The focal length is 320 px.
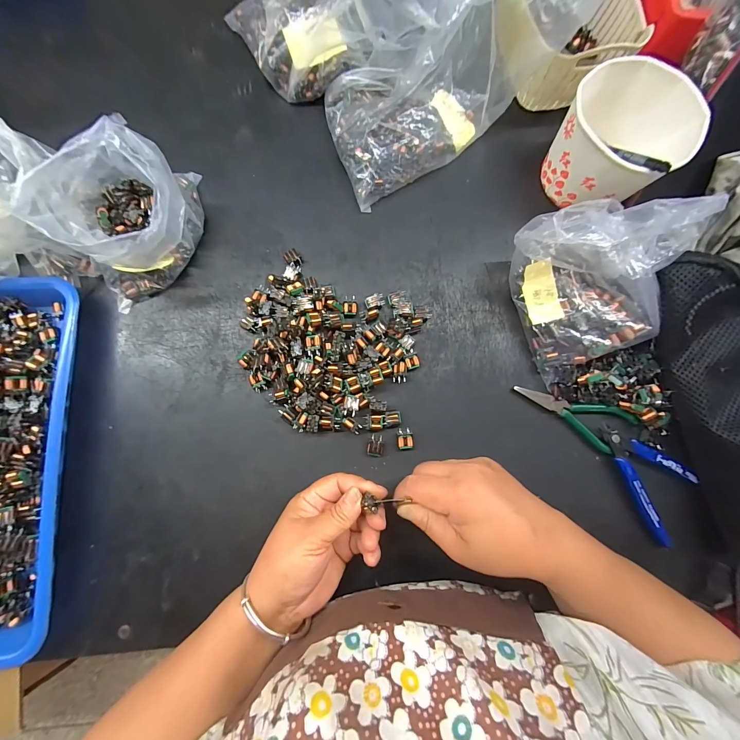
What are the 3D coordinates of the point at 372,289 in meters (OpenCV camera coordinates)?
(0.002, -0.086, 0.344)

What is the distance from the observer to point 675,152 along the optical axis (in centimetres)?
32.1

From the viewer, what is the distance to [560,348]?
0.323 meters

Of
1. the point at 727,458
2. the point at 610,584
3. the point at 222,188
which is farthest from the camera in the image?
the point at 222,188

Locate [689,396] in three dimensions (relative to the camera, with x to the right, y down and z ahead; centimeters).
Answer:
(29.5, 2.4, 29.6)

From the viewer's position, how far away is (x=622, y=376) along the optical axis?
1.023 feet

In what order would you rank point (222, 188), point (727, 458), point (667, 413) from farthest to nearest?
point (222, 188), point (667, 413), point (727, 458)

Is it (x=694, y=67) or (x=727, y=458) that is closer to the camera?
(x=727, y=458)

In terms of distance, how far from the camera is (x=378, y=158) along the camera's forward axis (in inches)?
13.27

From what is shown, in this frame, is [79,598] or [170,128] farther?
[170,128]

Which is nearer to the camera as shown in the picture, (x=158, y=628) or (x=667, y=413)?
(x=158, y=628)

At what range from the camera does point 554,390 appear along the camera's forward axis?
1.076 feet

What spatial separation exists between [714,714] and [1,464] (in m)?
0.528

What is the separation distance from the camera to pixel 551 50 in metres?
0.307

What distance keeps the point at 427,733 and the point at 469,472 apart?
0.143 m

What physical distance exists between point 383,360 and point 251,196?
23.6 cm

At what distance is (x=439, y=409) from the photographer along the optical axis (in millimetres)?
330

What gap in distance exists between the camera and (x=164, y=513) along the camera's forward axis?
1.008ft

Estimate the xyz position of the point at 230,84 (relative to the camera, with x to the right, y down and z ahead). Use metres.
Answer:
(-0.163, -0.333, 0.375)

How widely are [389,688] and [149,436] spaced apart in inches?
11.33

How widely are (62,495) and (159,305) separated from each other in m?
0.201

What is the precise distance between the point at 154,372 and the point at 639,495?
1.615 feet

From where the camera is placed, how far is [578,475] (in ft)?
1.084
